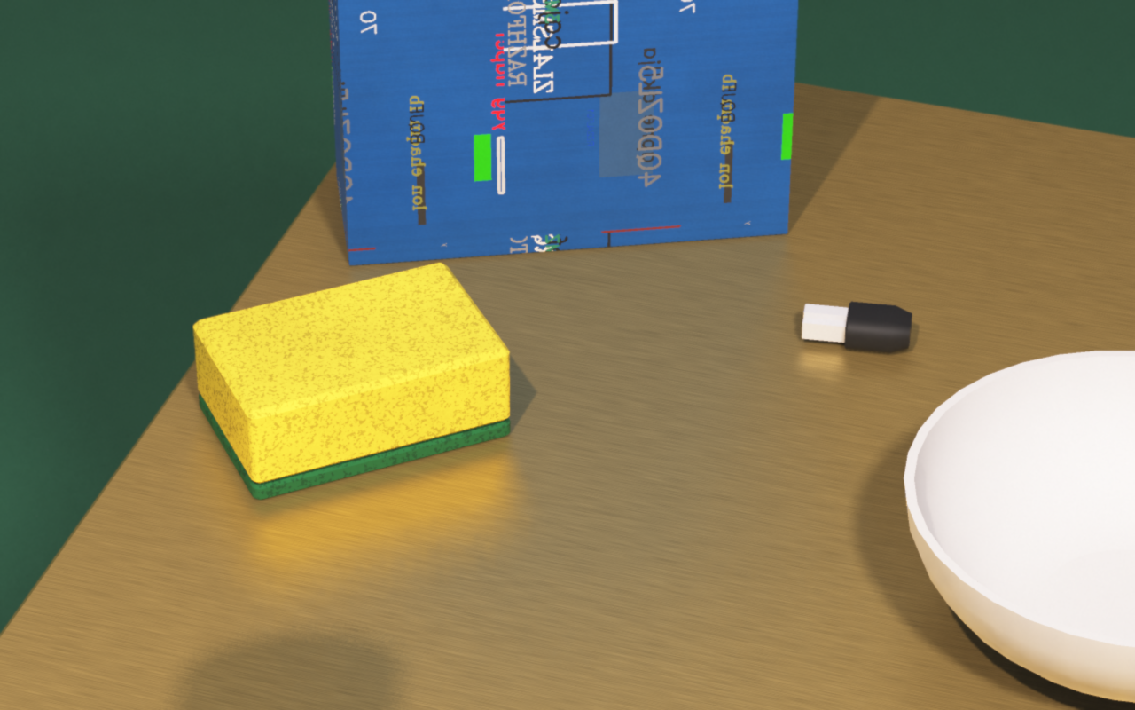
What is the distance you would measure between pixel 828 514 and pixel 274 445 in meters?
0.18

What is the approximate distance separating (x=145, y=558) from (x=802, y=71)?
61.57 inches

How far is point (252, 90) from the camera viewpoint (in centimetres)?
255.8

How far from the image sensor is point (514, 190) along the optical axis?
1.20m

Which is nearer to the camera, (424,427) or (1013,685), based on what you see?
(1013,685)

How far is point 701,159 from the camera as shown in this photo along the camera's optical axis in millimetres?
1202

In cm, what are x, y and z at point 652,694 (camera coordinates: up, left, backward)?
(-10.2, -2.5, -102.2)

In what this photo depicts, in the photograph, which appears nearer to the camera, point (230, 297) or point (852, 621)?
point (852, 621)

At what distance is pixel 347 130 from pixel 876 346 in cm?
19.8

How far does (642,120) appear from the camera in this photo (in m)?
1.19

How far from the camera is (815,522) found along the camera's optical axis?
1.09m

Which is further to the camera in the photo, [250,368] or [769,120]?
[769,120]

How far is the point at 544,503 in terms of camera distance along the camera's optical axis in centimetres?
109.8

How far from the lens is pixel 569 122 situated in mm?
1186

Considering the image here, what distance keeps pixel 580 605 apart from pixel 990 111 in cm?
153.3

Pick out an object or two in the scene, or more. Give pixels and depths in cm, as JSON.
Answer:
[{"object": "sponge", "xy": [351, 380], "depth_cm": 109.3}]

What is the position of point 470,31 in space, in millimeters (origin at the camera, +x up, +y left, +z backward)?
(110, 33, -1160)

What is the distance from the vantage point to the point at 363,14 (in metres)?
1.15
